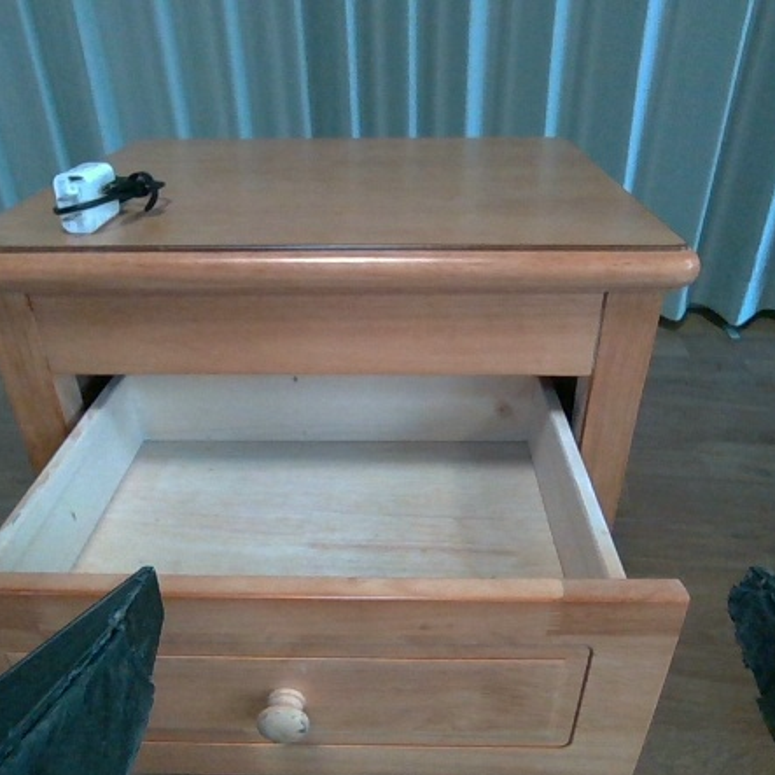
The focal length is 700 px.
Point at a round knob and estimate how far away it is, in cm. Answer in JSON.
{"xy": [282, 721], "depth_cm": 32.8}
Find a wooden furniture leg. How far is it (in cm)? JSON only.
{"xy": [609, 397], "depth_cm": 48.1}
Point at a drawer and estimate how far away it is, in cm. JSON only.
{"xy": [384, 546], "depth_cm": 49.0}
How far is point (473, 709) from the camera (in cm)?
34.6
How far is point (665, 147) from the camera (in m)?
1.373
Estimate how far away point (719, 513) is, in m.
0.974
